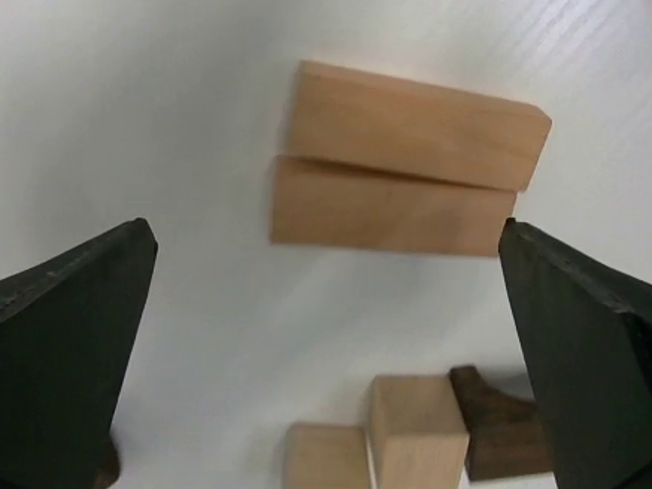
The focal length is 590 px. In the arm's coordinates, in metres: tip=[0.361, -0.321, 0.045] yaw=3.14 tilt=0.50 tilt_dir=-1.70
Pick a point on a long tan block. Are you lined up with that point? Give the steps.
Long tan block: pixel (363, 120)
Spot straight below the gripper: (321, 191)
Gap right in the image: about 0.012 m
Gap up in the image: about 0.022 m
Image right, in the arm's axes = (cos(yaw), sin(yaw)) = (cos(3.14), sin(3.14)) = (-1.000, 0.002)
Image up, in the arm's axes = (-sin(yaw), cos(yaw)) = (-0.002, -1.000)
Move = gap right * image right + gap up * image up = 0.012 * (-1.000, 0.002) + 0.022 * (-0.002, -1.000) = (-0.012, -0.022) m
New position = tip + move = (0.361, -0.321) + (-0.012, -0.022) = (0.349, -0.343) m
Length of the move = sqrt((-0.012)^2 + (-0.022)^2) = 0.025 m
Lined up (within 0.02 m)? 0.025 >= 0.02, so no
